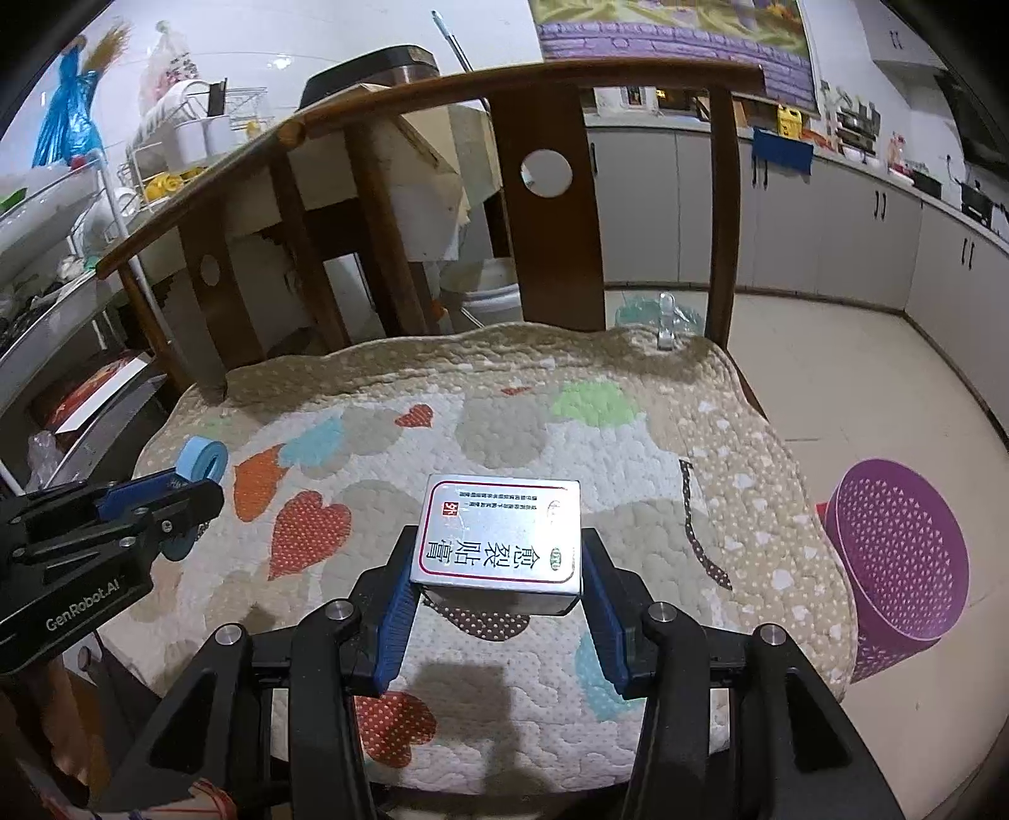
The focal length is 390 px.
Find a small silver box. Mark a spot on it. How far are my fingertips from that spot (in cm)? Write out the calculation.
Where the fingertips would meet: at (500, 542), depth ≈ 12.9 cm
Small silver box: at (502, 542), depth ≈ 9.8 cm
Ahead = object depth - fingertip depth = 9.8 - 12.9 = -3.1 cm
Right of the fingertips ≈ 0.0 cm
Down from the fingertips ≈ -0.9 cm
Straight-line distance = √(ahead² + right² + down²) = √((-3.1)² + 0.0² + (-0.9)²) = 3.2 cm
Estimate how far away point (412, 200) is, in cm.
35.9
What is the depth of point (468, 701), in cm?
19.1
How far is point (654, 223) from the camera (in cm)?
129.5
